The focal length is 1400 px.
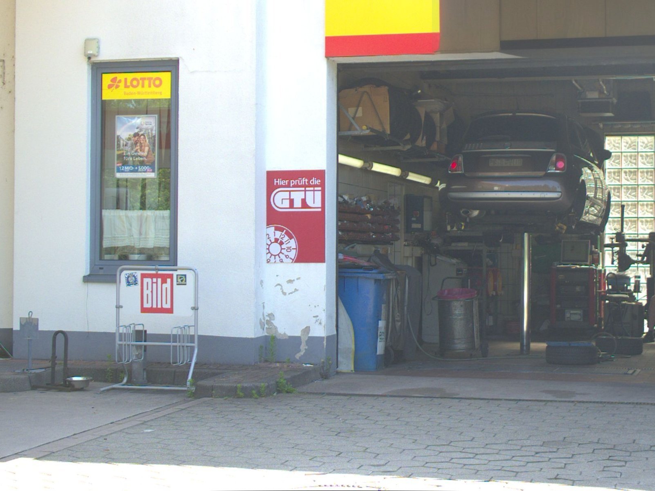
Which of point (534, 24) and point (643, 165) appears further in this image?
point (643, 165)

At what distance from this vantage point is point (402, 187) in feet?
60.3

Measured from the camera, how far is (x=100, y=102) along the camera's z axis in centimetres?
1404

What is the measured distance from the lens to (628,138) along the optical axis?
71.3ft

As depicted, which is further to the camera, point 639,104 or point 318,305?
point 639,104

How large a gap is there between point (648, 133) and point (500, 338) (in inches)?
165

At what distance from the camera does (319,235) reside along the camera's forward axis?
13.7 meters

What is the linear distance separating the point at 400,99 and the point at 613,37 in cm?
291

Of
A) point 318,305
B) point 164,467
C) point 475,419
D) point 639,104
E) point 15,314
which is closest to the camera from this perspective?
point 164,467

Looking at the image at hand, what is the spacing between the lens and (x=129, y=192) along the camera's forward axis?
47.2ft

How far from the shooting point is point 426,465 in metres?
8.84

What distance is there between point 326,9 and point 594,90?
735cm

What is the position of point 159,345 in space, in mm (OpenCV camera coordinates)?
(-1525, 900, 12755)

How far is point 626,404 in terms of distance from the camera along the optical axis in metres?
11.7

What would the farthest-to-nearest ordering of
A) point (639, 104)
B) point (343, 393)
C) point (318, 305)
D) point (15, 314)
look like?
1. point (639, 104)
2. point (15, 314)
3. point (318, 305)
4. point (343, 393)

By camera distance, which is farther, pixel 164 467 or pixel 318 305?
pixel 318 305

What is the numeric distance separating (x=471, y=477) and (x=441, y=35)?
19.4 feet

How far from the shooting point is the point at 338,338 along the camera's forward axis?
13697mm

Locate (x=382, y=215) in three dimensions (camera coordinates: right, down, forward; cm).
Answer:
(63, -34, 1618)

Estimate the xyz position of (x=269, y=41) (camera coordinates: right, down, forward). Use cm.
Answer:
(-56, -196, 1359)

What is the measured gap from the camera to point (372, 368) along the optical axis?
47.0 feet

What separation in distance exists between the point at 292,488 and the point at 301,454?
112 cm

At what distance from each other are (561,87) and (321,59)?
883 centimetres
